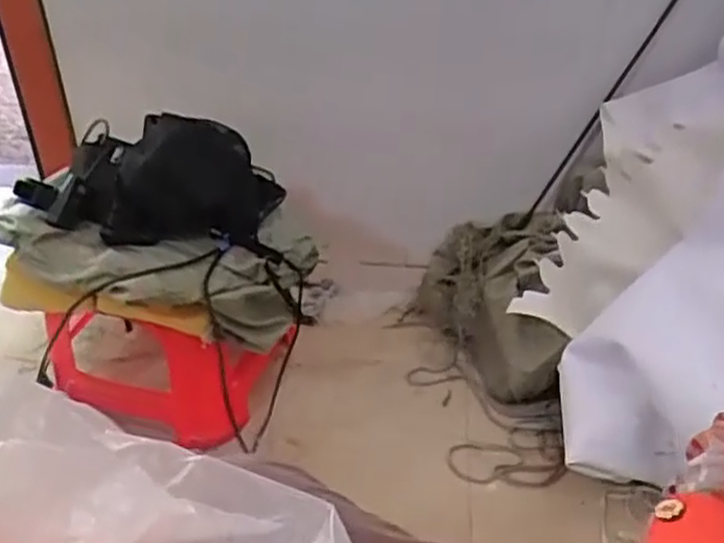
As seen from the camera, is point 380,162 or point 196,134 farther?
point 380,162

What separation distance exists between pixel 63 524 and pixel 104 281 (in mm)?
567

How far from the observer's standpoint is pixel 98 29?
1055 millimetres

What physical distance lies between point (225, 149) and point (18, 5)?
0.502 metres

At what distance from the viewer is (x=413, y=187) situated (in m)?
1.427

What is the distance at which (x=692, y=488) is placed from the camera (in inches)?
13.43

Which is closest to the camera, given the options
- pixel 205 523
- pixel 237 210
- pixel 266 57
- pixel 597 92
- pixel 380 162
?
pixel 205 523

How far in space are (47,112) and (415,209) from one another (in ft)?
2.336

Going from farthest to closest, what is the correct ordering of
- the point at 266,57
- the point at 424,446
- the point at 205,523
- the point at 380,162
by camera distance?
the point at 380,162 > the point at 424,446 > the point at 266,57 > the point at 205,523

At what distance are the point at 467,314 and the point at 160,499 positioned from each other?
917 mm

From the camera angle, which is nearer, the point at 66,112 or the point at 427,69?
the point at 427,69

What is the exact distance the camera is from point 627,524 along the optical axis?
0.973m

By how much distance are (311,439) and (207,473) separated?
0.778m

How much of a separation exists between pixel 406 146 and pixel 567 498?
0.600 metres

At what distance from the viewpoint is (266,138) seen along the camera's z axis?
116.2 cm

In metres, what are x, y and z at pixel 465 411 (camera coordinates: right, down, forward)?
(0.164, 0.223, 1.175)

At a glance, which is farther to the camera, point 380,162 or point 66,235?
point 380,162

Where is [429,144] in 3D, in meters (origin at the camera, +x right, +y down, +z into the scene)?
(0.115, -0.215, 1.255)

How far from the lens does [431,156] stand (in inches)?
51.51

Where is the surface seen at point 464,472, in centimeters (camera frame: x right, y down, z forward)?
(14.7, 28.9, 106.2)

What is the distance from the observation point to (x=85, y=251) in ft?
3.095

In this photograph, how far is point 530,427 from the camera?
1133 mm

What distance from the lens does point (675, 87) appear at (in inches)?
50.21
